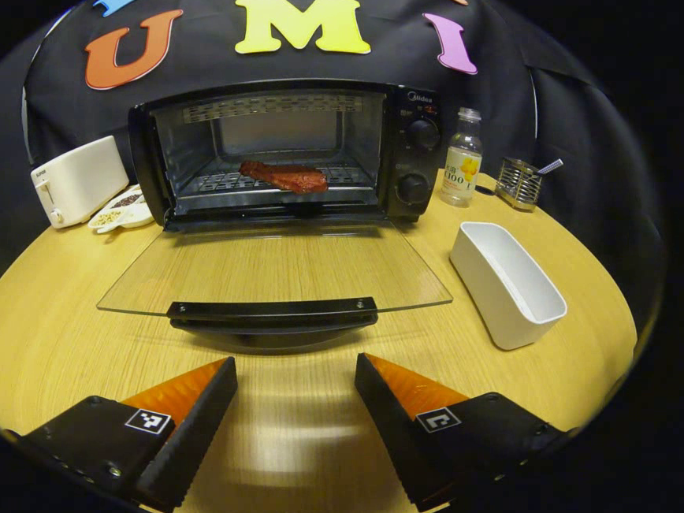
Operator: Compute the norm of the vector from the spot at <135, 149> to the handle at <272, 310>. [inches]
Robot: 9.5 inches
Operator: Is the spot at <135, 149> nearer to the point the photo was taken from than the handle at <272, 310>? Write 1 for yes and 0 for no.
Robot: 0
Operator: What's the depth of the dish at <121, 210> in this frame in inches?
Robot: 11.4 inches
Operator: Check if the oven at <285, 153> is closer to camera than the spot at <202, 419>. Write 1 for yes and 0 for no.
Robot: 0
Operator: how far away is the spot at <279, 268> from the camera in this shot
[inches]
Robot: 9.1 inches
